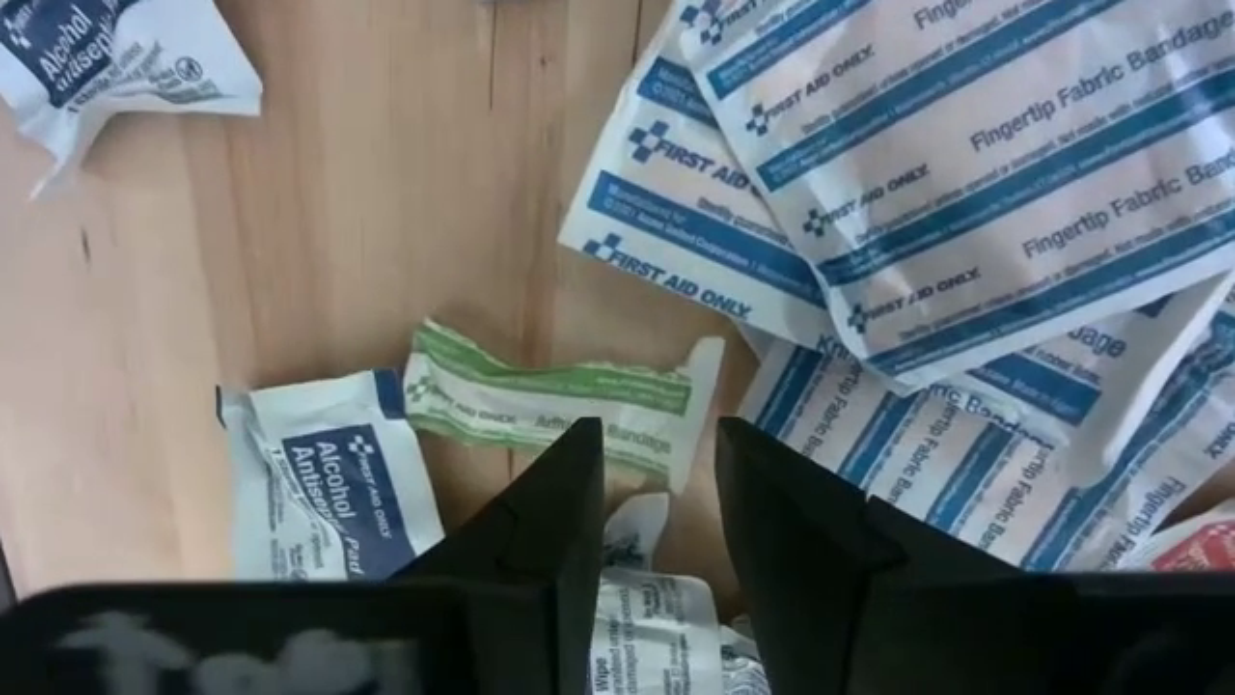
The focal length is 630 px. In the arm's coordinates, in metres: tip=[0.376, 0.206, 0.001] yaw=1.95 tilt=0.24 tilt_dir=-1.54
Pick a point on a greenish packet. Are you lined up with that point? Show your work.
Greenish packet: at (550, 394)
Going straight down, the gripper lands at: (679, 440)
Gap right in the image ~ -0.024 m
Gap up in the image ~ 0.007 m
Image right, in the arm's axes = (cos(yaw), sin(yaw)) = (cos(1.95), sin(1.95)) = (-0.370, 0.929)
Image up, in the arm's axes = (-sin(yaw), cos(yaw)) = (-0.929, -0.370)
Move = gap right * image right + gap up * image up = -0.024 * (-0.370, 0.929) + 0.007 * (-0.929, -0.370) = (0.002, -0.025) m
Goal = tip + move = (0.376, 0.206) + (0.002, -0.025) = (0.378, 0.181) m
Distance to move = sqrt(0.002**2 + (-0.025)**2) = 0.025 m
Lined up (within 0.02 m)? 0.025 >= 0.02, so no
